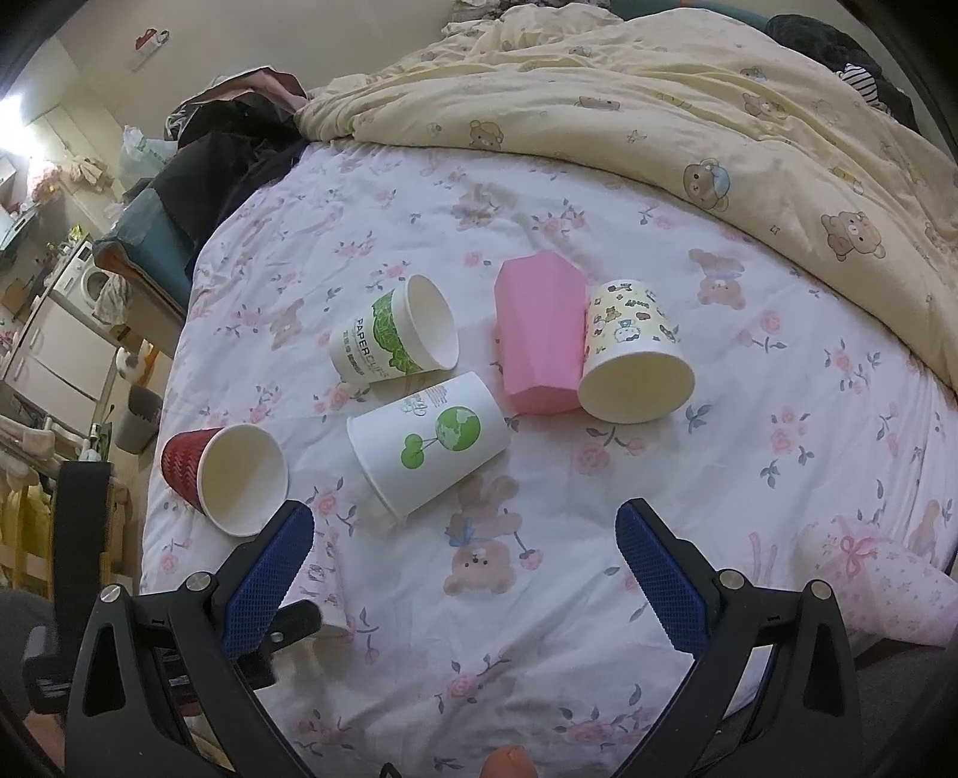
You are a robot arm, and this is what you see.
Prompt: Which way must the globe-print cup located at (424, 441) move to reach the cartoon-print cup located at (636, 376), left or right?
(A) right
(B) left
Response: A

Prompt: On the screen, to get to the globe-print cup located at (424, 441), which vertical direction does the pink cup located at (540, 292) need to take?
(A) up
(B) down
Response: B

Prompt: Does the globe-print cup located at (424, 441) come in wider than 4 cm?
(A) No
(B) Yes
Response: B

